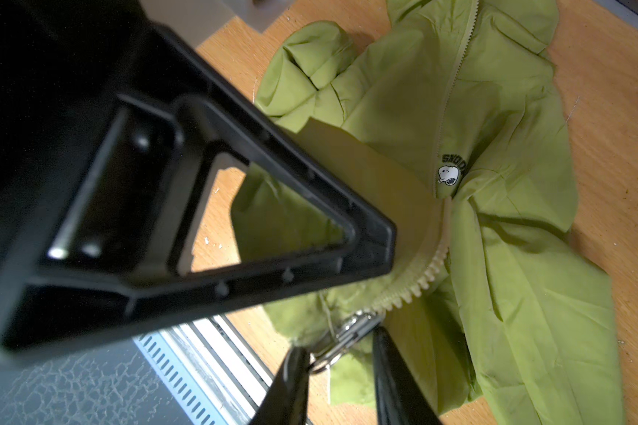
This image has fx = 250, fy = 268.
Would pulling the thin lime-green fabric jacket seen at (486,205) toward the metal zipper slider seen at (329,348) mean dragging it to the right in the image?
no
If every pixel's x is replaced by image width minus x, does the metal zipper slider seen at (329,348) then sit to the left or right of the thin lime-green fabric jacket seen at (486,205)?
right
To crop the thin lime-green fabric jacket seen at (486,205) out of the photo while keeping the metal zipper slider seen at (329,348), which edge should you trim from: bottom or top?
top
